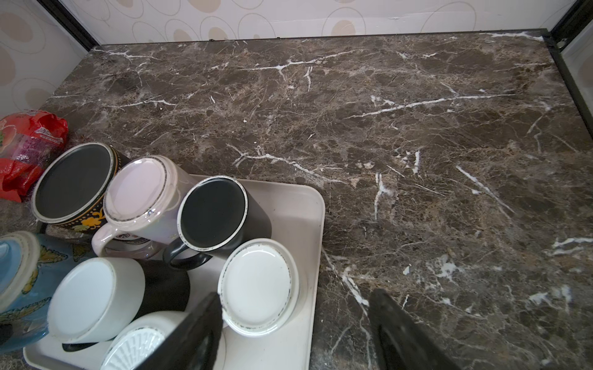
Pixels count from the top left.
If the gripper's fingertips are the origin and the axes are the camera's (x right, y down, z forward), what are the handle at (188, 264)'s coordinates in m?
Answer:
(-0.129, 0.042, 0.157)
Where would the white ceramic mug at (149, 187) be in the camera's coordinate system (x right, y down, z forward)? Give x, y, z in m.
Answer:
(-0.156, 0.004, 0.219)
